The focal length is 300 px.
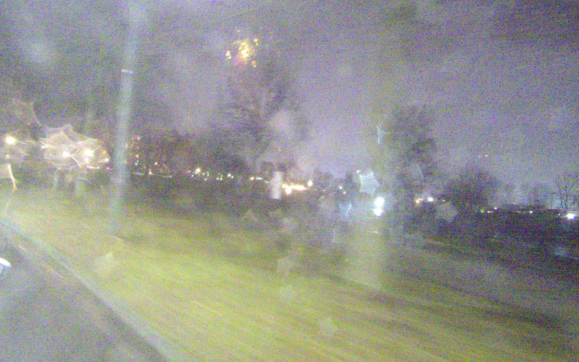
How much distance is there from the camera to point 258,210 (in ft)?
48.7

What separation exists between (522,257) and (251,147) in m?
12.7

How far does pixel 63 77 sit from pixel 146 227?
5056 mm

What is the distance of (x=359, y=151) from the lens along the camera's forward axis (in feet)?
13.4

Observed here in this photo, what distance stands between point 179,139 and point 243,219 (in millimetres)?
48120

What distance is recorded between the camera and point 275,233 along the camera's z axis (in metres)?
8.80

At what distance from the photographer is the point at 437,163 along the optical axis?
3051cm

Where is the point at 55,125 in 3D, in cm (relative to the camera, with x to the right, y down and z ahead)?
(-880, -229, 1114)

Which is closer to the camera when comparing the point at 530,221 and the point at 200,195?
the point at 530,221

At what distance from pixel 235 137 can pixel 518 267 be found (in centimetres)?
1290

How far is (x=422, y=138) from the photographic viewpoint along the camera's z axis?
30129 mm

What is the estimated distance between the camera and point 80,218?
7870 mm

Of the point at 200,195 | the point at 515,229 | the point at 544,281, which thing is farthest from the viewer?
the point at 200,195

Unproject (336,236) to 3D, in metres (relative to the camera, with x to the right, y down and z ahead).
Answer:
(1.41, 1.42, 9.21)

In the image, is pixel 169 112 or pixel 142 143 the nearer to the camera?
pixel 169 112

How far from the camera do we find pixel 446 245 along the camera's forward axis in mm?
9263

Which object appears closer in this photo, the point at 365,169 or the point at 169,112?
the point at 365,169

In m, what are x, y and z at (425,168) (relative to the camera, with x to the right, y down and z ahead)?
(15.32, -2.30, 33.90)

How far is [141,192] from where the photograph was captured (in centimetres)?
1786

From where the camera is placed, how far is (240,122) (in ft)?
50.2

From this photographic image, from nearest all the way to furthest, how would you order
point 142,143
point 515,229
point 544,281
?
point 544,281 < point 515,229 < point 142,143

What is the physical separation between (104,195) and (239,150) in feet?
22.7

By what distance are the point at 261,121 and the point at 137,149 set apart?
11.7 meters
